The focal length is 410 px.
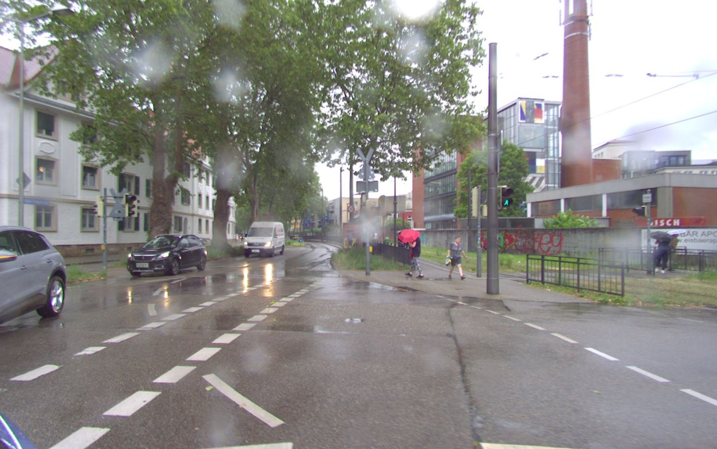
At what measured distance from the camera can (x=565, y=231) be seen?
1002 inches

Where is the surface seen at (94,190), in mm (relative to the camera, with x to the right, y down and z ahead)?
(-19331, -2390, 29534)

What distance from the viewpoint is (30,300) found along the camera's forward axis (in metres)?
6.42

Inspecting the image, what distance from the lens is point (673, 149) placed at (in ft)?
57.7

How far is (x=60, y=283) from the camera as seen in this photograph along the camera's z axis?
7.64m

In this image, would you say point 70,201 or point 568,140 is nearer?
point 70,201

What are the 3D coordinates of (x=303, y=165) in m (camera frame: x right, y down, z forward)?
(-6.04, -6.27, 45.26)

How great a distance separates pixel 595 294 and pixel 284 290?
857 cm

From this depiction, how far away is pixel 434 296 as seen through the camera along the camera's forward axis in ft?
37.4

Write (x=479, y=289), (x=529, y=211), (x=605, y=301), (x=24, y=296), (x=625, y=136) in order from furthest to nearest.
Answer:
1. (x=529, y=211)
2. (x=625, y=136)
3. (x=479, y=289)
4. (x=605, y=301)
5. (x=24, y=296)

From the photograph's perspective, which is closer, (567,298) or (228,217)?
(567,298)

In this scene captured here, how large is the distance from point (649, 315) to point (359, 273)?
1017cm

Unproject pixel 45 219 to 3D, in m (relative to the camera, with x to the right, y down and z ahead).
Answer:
(-20.63, -0.30, 26.38)

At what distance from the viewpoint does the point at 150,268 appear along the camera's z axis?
14920mm

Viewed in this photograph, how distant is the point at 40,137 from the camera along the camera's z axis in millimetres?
26126

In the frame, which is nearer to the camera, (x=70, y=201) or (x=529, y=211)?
(x=70, y=201)

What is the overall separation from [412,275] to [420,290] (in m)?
3.59

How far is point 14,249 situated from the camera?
6247 mm

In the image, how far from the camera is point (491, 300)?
11138 mm

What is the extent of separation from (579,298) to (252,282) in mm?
21886

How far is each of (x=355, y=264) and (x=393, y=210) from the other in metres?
4.06

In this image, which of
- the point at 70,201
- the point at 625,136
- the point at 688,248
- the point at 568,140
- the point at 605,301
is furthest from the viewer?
the point at 568,140

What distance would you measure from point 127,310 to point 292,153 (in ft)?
65.2
